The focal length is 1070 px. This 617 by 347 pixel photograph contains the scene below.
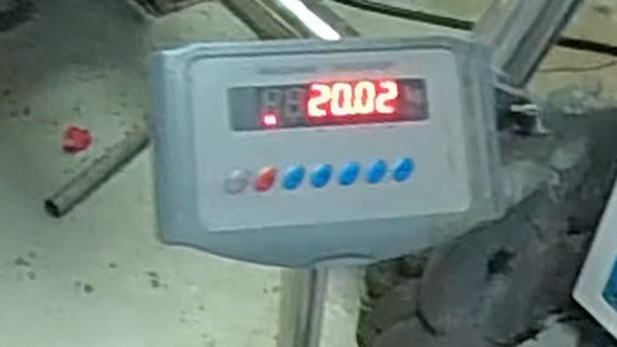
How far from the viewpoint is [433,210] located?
0.763 metres

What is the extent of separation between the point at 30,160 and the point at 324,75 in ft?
3.998

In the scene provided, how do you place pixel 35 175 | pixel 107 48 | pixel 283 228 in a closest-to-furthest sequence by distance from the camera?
pixel 283 228, pixel 35 175, pixel 107 48

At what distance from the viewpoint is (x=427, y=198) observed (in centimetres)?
76.5

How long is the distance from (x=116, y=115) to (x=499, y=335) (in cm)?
77.4

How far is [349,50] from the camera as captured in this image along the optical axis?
757 millimetres

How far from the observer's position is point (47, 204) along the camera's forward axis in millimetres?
1742

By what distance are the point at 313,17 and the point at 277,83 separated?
862 mm

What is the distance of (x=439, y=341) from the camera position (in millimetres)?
1430

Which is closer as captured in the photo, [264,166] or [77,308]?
[264,166]

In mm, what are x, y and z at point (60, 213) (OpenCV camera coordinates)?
(-401, 64, 1746)

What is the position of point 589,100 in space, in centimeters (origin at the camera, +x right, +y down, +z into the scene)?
(40.8, -10.6, 155.4)

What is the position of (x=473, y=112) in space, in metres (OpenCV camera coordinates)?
(0.120, -0.044, 0.780)

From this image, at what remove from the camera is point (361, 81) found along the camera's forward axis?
0.763 meters

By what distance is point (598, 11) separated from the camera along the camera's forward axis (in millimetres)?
2321

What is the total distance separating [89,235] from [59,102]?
34.9 centimetres

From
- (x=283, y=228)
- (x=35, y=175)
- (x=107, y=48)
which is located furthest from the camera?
(x=107, y=48)

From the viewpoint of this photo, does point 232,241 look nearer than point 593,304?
Yes

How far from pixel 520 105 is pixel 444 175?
704mm

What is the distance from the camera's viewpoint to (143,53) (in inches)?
79.93

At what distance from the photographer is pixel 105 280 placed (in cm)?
168.6

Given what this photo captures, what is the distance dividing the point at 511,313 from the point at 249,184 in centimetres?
97.6

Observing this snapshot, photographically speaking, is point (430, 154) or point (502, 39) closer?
point (430, 154)
